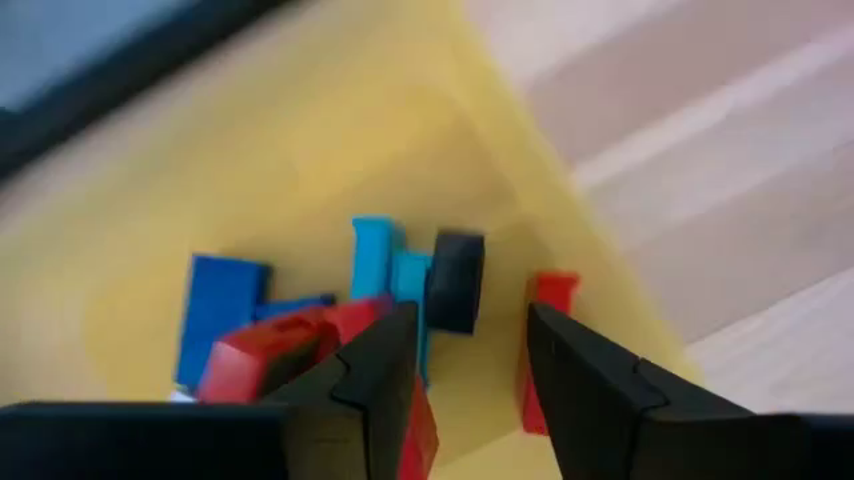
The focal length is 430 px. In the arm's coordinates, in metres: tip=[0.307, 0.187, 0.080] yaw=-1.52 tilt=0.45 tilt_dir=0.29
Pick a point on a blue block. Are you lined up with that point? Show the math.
Blue block: pixel (220, 300)
Where the gripper would land: (476, 303)
Gap right in the picture: about -0.119 m
Gap up in the picture: about 0.002 m
Picture right, in the arm's axes = (cos(yaw), sin(yaw)) = (cos(-1.52), sin(-1.52)) = (0.051, -0.999)
Picture up, in the arm's axes = (-sin(yaw), cos(yaw)) = (0.999, 0.051)
Move = gap right * picture right + gap up * picture up = -0.119 * (0.051, -0.999) + 0.002 * (0.999, 0.051) = (-0.004, 0.119) m
Goal = tip + move = (0.307, 0.187) + (-0.004, 0.119) = (0.303, 0.306) m
Length of the move = sqrt((-0.004)^2 + 0.119^2) = 0.119 m
Lined up (within 0.02 m)? 0.119 >= 0.02, so no
